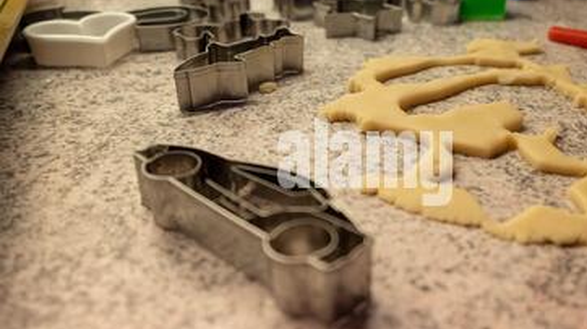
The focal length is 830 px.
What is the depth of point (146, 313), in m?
0.304
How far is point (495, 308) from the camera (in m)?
0.309
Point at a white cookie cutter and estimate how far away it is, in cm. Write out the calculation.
Pixel: (81, 41)
Edges: (28, 44), (135, 34)
Size in pixels = √((135 − 28)² + (44 − 34)²) = 107 px
True size ≈ 6.0 cm
Depth = focal length × true size ÷ size in pixels = 830 × 6.0 ÷ 107 = 46.5 cm
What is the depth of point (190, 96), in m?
0.417
